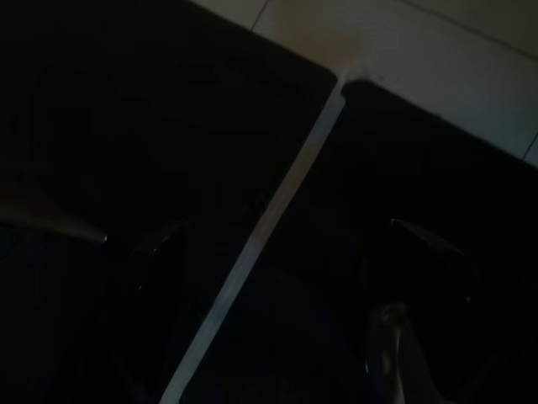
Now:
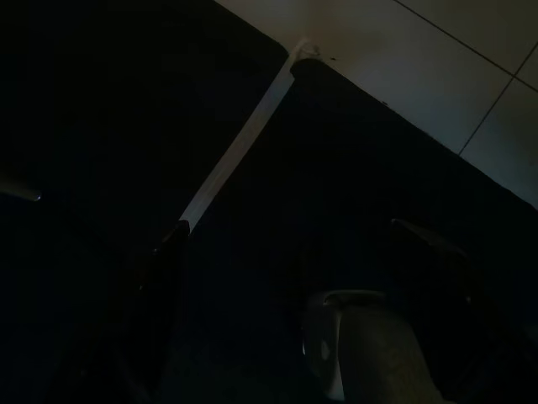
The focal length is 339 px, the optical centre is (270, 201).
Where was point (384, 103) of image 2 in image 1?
[438, 115]
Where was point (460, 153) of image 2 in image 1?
[524, 158]
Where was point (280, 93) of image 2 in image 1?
[332, 116]
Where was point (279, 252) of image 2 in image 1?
[347, 274]
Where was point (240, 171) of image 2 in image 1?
[301, 196]
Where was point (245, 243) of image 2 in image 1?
[312, 268]
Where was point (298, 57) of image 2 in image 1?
[348, 80]
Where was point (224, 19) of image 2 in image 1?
[271, 51]
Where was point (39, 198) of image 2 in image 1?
[105, 239]
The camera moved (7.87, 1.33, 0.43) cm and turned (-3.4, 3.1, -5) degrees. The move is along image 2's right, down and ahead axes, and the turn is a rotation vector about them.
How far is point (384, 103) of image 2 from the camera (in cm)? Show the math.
In image 1: (438, 115)
Lens distortion: small
Corrected for the turn = (438, 115) rotated by (3.4, -3.1, 5) degrees = (426, 110)
Parallax in x = 426 - 384 = 42 px
Pixels from centre = 426 - 270 = 156 px
Depth = (focal length * move right - pixels from centre * move ahead) / parallax = (339 * 7.87 - 156 * 0.43) / 42 = (2667.93 - 67.08) / 42 = 2600.85 / 42 = 61.9 cm
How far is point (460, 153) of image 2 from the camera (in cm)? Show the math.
In image 1: (524, 158)
Lens distortion: small
Corrected for the turn = (524, 158) rotated by (3.4, -3.1, 5) degrees = (502, 160)
Parallax in x = 502 - 460 = 42 px
Pixels from centre = 502 - 270 = 232 px
Depth = (focal length * move right - pixels from centre * move ahead) / parallax = (339 * 7.87 - 232 * 0.43) / 42 = (2667.93 - 99.76) / 42 = 2568.17 / 42 = 61.1 cm
